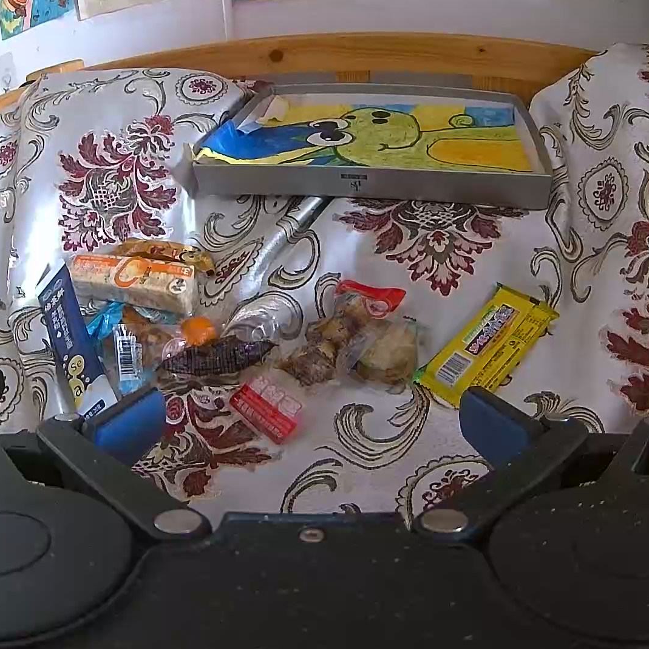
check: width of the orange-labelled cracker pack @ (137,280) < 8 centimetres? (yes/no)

yes

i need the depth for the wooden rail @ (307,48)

57.9 centimetres or so.

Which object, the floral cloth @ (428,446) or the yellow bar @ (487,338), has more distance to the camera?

The farther one is the yellow bar.

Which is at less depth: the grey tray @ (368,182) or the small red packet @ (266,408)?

I'd say the small red packet.

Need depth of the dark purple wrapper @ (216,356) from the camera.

Roughly 33.4 centimetres.

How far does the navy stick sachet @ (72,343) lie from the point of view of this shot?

Estimated at 32.1 centimetres.

